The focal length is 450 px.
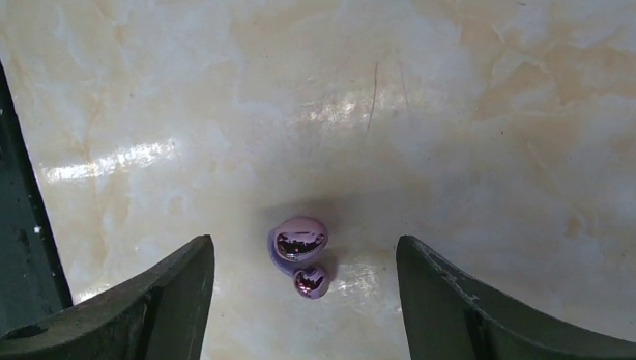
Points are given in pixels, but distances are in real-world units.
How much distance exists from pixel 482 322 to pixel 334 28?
3.98 inches

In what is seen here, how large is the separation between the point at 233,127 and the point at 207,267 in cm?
5.4

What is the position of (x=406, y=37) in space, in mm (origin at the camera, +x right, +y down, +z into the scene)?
(27, -43, 137)

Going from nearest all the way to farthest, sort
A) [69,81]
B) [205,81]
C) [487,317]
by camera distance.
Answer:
[487,317] < [205,81] < [69,81]

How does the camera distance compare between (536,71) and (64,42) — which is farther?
(64,42)

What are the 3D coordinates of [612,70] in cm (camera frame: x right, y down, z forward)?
(8.0, -3.0, 12.1)

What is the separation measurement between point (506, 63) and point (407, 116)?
3.2 centimetres

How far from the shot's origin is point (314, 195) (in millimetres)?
159

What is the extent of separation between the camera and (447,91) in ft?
0.448

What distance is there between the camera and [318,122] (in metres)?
0.153

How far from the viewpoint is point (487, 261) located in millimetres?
143

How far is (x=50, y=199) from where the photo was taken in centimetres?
20.5

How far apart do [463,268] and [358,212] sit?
39mm

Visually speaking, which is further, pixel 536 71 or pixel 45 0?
pixel 45 0

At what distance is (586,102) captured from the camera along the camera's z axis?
0.124 meters

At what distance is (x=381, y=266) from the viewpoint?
156mm

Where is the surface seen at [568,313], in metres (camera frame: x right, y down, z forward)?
(0.078, 0.042, 0.138)

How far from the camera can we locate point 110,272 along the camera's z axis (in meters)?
0.202

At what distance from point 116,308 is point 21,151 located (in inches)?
6.33

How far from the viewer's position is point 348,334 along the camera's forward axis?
0.167m

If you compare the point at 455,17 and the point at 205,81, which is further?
the point at 205,81

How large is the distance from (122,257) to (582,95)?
0.185 metres

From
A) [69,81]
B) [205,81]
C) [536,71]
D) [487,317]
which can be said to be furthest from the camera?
[69,81]
